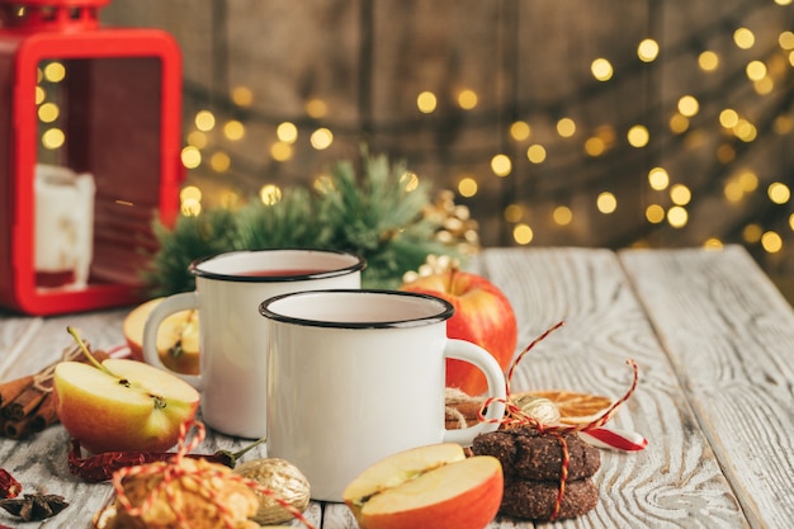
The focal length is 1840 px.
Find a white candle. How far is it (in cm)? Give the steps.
Pixel: (64, 222)
Edge pixels: (60, 166), (71, 286)
Size in the image = sqrt((71 - 60)^2 + (286 - 166)^2) = 121 px
Actual size ≈ 8.2 cm
Depth = focal length * actual size / size in the image = 1840 * 8.2 / 121 = 124.7 cm
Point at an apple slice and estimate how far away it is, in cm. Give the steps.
Pixel: (122, 405)
Edge pixels: (55, 395), (194, 414)
Size in the image = sqrt((194 - 55)^2 + (414 - 395)^2) = 140 px
Actual size ≈ 6.9 cm
Depth = focal length * actual size / size in the image = 1840 * 6.9 / 140 = 90.7 cm
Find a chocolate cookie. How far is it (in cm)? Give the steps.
Pixel: (538, 453)
Edge pixels: (473, 444), (600, 463)
Size in the image = sqrt((600 - 473)^2 + (463 - 444)^2) = 128 px
Actual size ≈ 5.8 cm
Depth = focal length * actual size / size in the image = 1840 * 5.8 / 128 = 83.4 cm
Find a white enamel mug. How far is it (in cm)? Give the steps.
Pixel: (362, 381)
Edge pixels: (268, 406), (481, 348)
Size in the image = sqrt((481 - 268)^2 + (406 - 348)^2) = 221 px
Actual size ≈ 10.2 cm
Depth = focal length * actual size / size in the image = 1840 * 10.2 / 221 = 84.9 cm
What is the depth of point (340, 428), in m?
0.848
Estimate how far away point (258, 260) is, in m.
1.004
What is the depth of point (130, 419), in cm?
89.1
